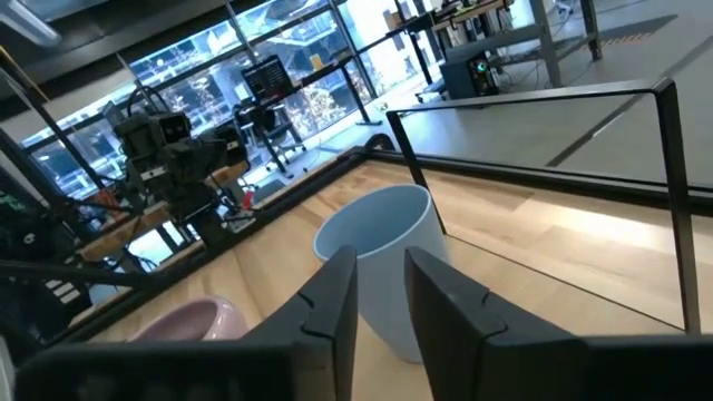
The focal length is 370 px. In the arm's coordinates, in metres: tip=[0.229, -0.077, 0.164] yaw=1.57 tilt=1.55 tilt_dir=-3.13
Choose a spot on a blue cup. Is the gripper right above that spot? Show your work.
Blue cup: at (373, 277)
Where the gripper would land: below the image
Error right in the image ≈ -0.024 m
Error up in the image ≈ 0.076 m
Image right, in the arm's axes = (cos(yaw), sin(yaw)) = (cos(1.57), sin(1.57)) = (0.001, 1.000)
Image up, in the arm's axes = (-sin(yaw), cos(yaw)) = (-1.000, 0.001)
Move = error right × image right + error up × image up = -0.024 × (0.001, 1.000) + 0.076 × (-1.000, 0.001) = (-0.076, -0.024) m
New position = tip + move = (0.229, -0.077) + (-0.076, -0.024) = (0.153, -0.101) m
Distance to move = √((-0.076)² + (-0.024)²) = 0.080 m
Lined up (within 0.02 m)? 0.080 ≥ 0.02, so no
